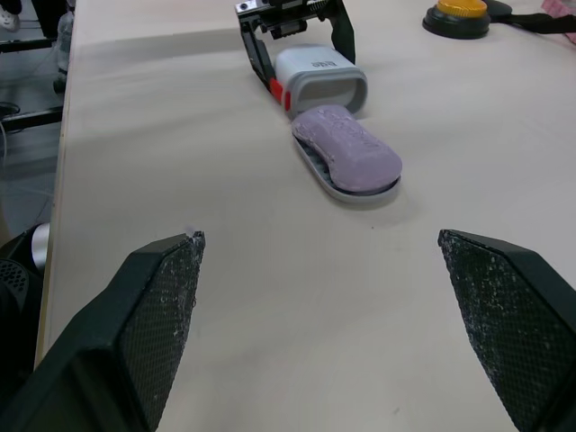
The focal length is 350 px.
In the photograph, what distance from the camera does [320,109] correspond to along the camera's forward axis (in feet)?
0.907

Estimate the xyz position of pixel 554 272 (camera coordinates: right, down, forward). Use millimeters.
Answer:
(53, 11, 69)

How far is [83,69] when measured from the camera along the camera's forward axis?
37.7 cm

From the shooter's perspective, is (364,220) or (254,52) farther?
(254,52)

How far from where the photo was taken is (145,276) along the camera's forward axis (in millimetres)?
68

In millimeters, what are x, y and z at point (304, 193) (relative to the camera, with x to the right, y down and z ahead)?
(10, -17, 245)

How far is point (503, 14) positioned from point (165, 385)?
25.62 inches

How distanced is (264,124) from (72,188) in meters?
0.158

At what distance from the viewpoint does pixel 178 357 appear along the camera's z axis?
0.083m

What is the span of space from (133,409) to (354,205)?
7.57 inches

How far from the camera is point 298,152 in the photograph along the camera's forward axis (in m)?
0.282

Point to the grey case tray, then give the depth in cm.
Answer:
[322, 176], 24.8 cm

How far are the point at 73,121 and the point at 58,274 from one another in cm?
17.0

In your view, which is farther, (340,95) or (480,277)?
(340,95)

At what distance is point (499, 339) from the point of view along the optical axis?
0.249 feet

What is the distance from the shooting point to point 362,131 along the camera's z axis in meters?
0.255

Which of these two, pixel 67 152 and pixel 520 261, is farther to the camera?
pixel 67 152

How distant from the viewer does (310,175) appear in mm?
261
